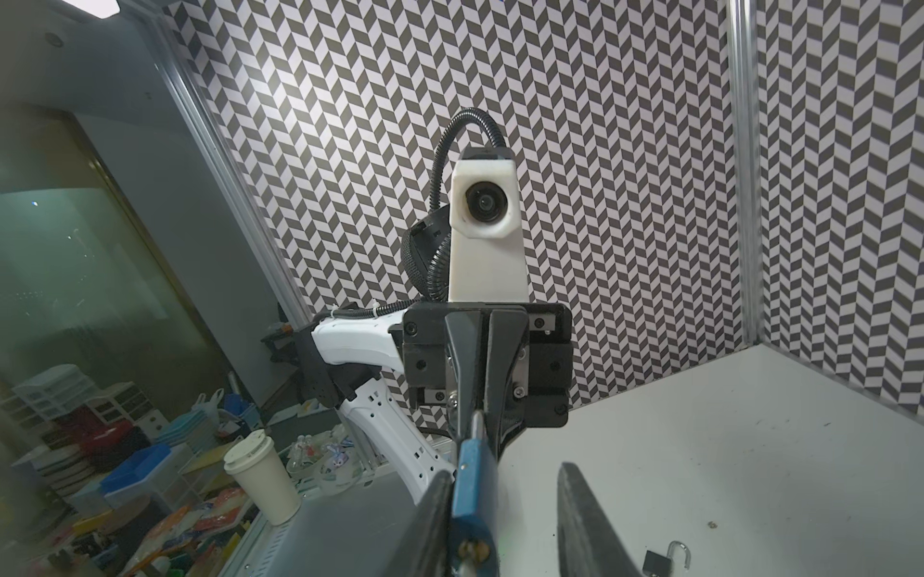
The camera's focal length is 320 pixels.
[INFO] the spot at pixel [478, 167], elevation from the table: 52 cm
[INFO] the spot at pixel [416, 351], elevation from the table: 44 cm
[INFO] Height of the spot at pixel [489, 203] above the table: 50 cm
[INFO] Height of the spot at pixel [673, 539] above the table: 0 cm
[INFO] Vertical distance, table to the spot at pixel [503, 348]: 45 cm
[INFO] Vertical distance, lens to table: 51 cm
